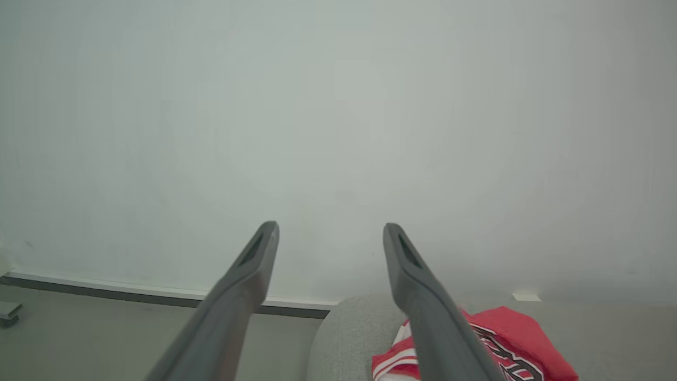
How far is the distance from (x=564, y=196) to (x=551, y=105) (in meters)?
0.225

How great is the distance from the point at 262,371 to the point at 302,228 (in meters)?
0.386

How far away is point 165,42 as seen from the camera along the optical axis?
1.695 feet

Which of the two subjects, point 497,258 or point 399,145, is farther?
point 497,258

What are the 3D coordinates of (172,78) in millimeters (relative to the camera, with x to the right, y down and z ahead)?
(-338, -226, 542)

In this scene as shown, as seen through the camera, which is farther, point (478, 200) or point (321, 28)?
point (478, 200)

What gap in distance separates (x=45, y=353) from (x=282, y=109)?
872mm

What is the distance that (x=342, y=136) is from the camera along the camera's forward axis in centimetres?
58.5

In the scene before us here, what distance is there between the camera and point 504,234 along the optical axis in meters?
0.671

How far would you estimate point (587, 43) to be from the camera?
1.649ft

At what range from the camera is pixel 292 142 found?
591mm

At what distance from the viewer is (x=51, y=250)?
70.7 centimetres

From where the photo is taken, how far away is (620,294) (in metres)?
0.744

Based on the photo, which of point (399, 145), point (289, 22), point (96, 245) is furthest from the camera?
point (96, 245)

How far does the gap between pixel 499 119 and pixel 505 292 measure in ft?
1.651

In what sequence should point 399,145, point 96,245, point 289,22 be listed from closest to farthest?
point 289,22 < point 399,145 < point 96,245

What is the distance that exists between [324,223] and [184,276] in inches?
17.78

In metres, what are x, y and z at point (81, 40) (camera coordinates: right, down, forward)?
(-0.510, -0.298, 0.512)

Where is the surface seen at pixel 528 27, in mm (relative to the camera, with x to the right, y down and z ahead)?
(345, -297, 499)

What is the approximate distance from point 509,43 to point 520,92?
94 mm

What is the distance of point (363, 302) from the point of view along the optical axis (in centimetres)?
46.7

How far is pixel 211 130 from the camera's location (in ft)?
1.908

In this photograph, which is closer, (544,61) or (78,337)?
(544,61)
